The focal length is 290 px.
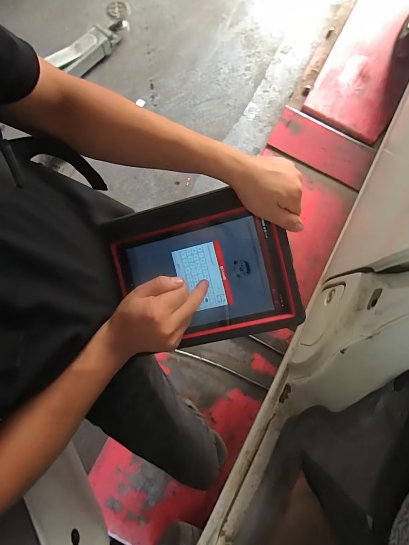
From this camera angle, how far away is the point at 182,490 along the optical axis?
115.1 cm

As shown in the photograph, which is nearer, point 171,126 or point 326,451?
point 171,126

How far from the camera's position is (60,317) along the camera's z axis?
310 mm

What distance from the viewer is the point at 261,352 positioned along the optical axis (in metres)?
1.160

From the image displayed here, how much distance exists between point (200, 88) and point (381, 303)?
1.535 metres

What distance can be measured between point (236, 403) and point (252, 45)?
1.811 metres

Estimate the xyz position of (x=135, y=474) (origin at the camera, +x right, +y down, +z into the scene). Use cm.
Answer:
(-24.5, 71.9, 103.7)

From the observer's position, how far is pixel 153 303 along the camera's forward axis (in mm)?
337

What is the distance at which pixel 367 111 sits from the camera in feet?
4.300

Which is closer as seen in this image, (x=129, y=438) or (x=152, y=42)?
(x=129, y=438)

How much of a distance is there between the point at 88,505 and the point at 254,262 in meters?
0.676

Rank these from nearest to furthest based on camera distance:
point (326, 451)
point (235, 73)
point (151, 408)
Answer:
point (151, 408)
point (326, 451)
point (235, 73)

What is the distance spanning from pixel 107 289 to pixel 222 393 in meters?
0.889

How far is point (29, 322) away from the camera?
0.279m

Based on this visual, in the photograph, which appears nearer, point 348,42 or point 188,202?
point 188,202

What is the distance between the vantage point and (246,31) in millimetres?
1590

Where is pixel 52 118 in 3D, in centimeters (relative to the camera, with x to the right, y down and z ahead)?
(-16.7, -16.9, 31.9)

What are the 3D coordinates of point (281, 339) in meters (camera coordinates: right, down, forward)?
(0.317, 0.276, 1.192)

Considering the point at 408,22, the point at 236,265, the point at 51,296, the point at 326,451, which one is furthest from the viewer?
the point at 408,22

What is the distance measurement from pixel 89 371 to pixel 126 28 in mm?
1843

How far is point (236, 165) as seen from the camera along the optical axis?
350 millimetres

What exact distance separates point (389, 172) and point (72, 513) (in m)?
1.516

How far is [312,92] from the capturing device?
1324 millimetres
